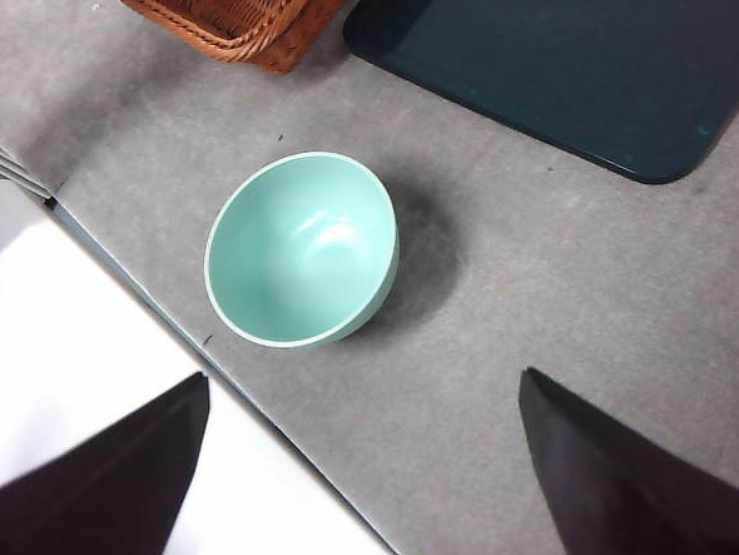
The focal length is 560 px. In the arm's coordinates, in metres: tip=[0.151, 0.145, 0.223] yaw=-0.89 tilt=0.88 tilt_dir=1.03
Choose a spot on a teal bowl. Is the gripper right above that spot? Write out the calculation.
Teal bowl: at (302, 251)
Going straight down, the gripper lands at: (510, 466)
Offset right in the picture ≈ -0.122 m
Offset up in the picture ≈ 0.136 m
Picture right, in the arm's axes = (cos(yaw), sin(yaw)) = (cos(-0.89), sin(-0.89)) = (0.629, -0.777)
Picture up, in the arm's axes = (-sin(yaw), cos(yaw)) = (0.777, 0.629)
Move = offset right × picture right + offset up × picture up = -0.122 × (0.629, -0.777) + 0.136 × (0.777, 0.629) = (0.029, 0.180) m
Goal = tip + move = (0.151, 0.145) + (0.029, 0.180) = (0.180, 0.325) m
Length of the move = √(0.029² + 0.180²) = 0.182 m
Lined up (within 0.02 m)? 0.182 ≥ 0.02, so no
